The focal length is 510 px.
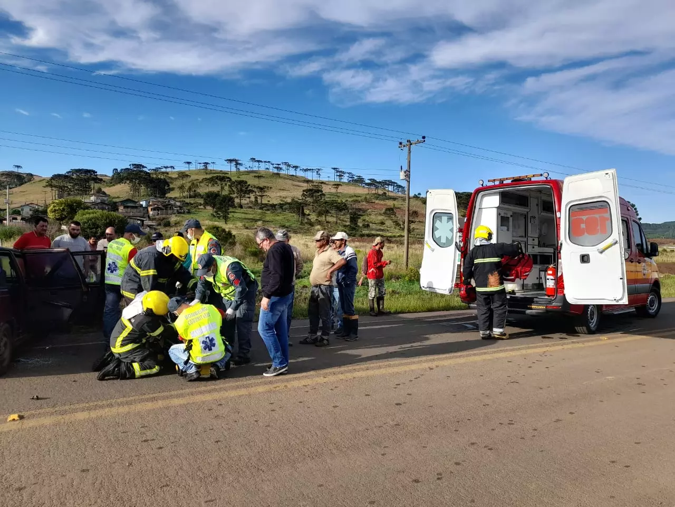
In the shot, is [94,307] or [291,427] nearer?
[291,427]

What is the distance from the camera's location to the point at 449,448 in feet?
12.5

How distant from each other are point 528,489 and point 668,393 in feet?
10.5

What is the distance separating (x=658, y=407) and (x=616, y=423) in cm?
84

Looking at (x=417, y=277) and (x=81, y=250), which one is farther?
(x=417, y=277)

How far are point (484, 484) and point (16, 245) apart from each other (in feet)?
25.1

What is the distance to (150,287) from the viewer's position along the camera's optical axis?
6.07 m

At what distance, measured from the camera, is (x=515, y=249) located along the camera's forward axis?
8.08 metres

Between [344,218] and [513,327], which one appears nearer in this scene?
[513,327]

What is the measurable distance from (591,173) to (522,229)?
2.72 m

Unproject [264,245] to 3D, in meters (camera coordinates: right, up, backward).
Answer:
(-0.86, 0.10, -6.01)

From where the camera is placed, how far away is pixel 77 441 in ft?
12.3

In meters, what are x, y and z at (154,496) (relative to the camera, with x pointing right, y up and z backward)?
(-1.09, -1.44, -3.02)

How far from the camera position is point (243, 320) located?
6148mm

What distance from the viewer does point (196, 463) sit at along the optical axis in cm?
345

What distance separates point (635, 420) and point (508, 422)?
119 cm

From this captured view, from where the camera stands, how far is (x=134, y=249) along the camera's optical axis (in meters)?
6.95

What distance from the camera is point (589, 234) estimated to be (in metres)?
7.74

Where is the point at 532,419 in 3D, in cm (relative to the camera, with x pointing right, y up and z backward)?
(173, -146, -450)

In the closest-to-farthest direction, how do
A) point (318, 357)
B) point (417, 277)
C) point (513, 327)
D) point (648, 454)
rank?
point (648, 454) < point (318, 357) < point (513, 327) < point (417, 277)

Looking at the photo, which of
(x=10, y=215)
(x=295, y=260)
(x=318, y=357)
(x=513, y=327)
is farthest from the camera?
(x=10, y=215)

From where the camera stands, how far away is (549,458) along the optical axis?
370cm

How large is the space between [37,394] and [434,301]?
9038 millimetres
